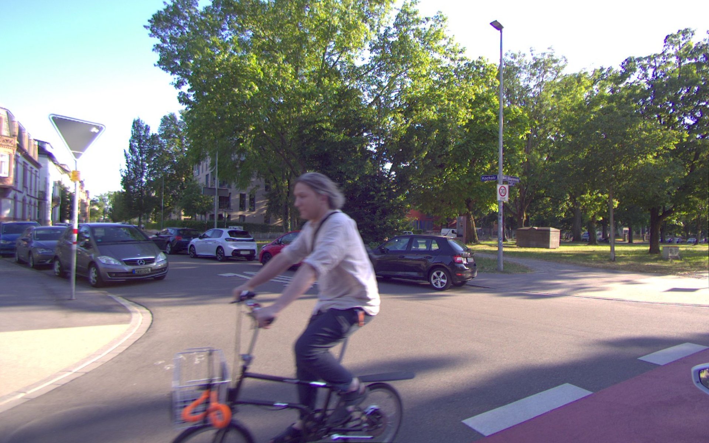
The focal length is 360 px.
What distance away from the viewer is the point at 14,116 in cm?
3819

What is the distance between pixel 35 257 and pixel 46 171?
62.5 meters

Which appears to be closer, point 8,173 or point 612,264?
point 612,264

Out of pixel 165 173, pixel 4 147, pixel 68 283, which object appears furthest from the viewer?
pixel 165 173

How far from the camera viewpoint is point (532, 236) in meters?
30.1

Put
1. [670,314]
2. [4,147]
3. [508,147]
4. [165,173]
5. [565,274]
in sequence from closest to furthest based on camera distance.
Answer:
[670,314]
[565,274]
[508,147]
[4,147]
[165,173]

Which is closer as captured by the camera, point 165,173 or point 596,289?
point 596,289

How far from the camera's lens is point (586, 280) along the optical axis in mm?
11113

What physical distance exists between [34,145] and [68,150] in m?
57.9

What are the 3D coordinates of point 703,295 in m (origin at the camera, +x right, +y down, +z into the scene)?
(8.86, 1.75, 9.31)

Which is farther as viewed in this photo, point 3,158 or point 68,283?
point 3,158

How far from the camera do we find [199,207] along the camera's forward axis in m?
46.3

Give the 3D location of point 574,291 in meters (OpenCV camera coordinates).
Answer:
(5.79, 1.73, 9.69)

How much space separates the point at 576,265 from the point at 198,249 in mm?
16505

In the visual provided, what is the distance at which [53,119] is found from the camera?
7.03 metres

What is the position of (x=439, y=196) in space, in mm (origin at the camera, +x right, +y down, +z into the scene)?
(6844, -2179, 30031)

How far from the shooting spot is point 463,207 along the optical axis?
25.9 metres

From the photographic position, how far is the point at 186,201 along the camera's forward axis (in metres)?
44.2

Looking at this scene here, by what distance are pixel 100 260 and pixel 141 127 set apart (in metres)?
42.1

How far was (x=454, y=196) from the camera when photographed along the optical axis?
25.9m

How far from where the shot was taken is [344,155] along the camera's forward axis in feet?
63.9

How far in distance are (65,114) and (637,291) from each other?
13988 mm

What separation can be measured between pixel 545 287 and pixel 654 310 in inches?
119
